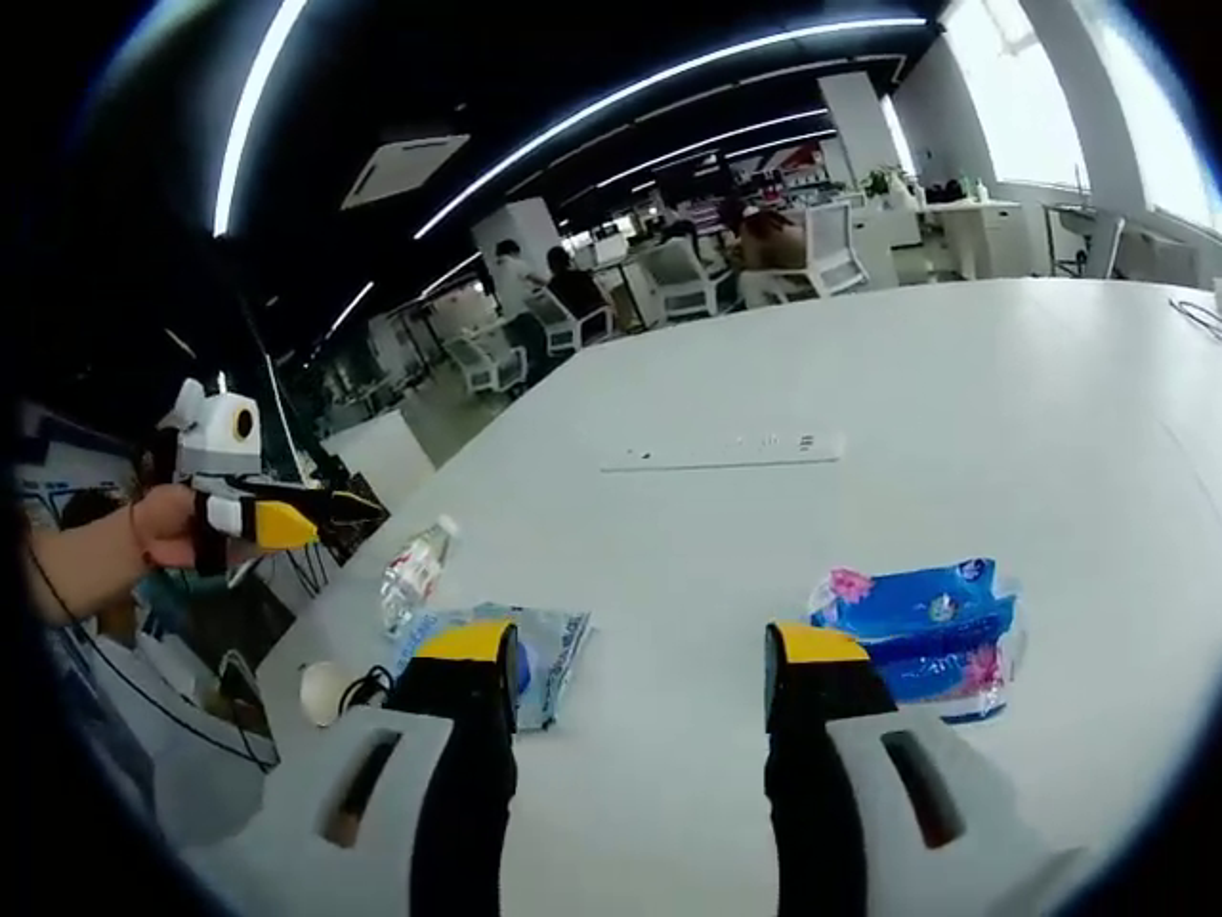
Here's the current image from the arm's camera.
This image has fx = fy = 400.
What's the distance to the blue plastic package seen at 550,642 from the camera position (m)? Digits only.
0.290
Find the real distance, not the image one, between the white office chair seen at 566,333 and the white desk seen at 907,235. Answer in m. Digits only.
4.473
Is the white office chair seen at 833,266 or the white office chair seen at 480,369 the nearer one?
white office chair seen at 833,266
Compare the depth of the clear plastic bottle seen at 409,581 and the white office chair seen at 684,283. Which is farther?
white office chair
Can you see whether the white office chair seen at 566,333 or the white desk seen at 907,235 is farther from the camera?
white desk
